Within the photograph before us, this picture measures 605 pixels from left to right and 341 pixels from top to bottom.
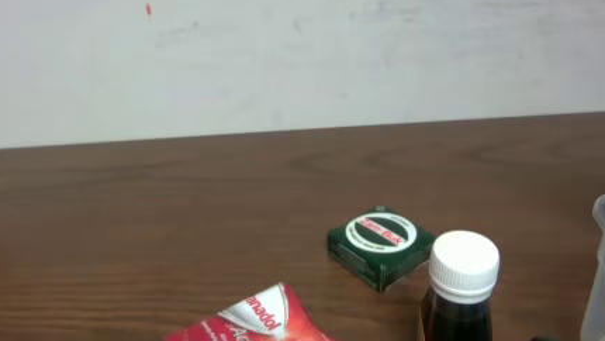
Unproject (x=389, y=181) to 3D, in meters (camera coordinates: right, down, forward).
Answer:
(0.092, 0.012, 0.491)

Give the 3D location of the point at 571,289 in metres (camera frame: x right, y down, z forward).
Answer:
(0.198, 0.087, 0.332)

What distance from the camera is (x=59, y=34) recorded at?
593mm

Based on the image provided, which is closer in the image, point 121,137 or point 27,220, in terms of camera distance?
point 27,220

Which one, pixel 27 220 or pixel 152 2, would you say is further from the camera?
pixel 152 2

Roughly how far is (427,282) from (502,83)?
34.8cm

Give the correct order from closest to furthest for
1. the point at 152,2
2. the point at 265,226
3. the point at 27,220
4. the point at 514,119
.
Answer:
the point at 265,226 < the point at 27,220 < the point at 152,2 < the point at 514,119

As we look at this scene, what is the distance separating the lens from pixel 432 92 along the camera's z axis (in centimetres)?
60.0

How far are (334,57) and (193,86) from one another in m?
0.189

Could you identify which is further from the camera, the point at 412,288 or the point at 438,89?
the point at 438,89

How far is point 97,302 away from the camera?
0.358 metres

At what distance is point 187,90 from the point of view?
617 mm

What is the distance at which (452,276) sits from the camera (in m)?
0.201

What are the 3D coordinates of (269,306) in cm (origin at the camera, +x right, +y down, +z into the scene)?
(-2.1, 8.8, 28.9)

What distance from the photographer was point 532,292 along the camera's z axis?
1.088 feet

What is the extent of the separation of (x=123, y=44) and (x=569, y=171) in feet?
1.793

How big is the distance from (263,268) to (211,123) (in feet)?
1.017

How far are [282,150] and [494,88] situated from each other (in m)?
0.282

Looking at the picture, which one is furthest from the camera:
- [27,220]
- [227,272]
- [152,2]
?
[152,2]

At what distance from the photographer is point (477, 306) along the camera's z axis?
0.205 meters

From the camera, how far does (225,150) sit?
59.7 cm

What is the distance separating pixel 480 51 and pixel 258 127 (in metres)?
0.299

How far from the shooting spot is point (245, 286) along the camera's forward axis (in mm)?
362
